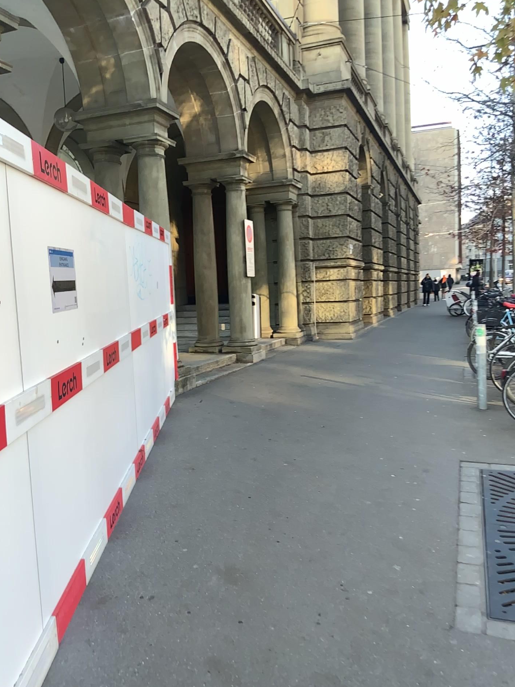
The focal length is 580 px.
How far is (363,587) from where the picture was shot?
2.90m

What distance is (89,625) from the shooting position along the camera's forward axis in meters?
2.63

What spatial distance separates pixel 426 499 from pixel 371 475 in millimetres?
551

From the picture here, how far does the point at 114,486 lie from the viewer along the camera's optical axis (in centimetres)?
383

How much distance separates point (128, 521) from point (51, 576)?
4.03ft

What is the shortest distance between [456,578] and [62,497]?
1.97m

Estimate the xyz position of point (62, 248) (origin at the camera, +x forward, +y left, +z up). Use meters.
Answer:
(2.76, 0.92, 0.45)

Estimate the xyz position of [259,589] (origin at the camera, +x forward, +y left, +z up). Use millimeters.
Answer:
(2890, -9, -1212)

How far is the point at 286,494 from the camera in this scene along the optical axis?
4116 mm

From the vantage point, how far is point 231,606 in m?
2.75

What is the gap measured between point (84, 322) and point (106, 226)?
94 centimetres

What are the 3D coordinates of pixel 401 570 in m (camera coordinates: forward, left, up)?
(3.04, -0.75, -1.18)

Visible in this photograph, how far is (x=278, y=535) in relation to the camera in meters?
3.48

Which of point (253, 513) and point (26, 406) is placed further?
point (253, 513)

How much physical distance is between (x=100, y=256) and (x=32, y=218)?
1.22m

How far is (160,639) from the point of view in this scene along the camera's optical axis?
2.52m

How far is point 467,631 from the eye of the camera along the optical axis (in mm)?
2528

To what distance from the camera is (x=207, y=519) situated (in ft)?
12.3

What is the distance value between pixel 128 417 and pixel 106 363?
0.87m
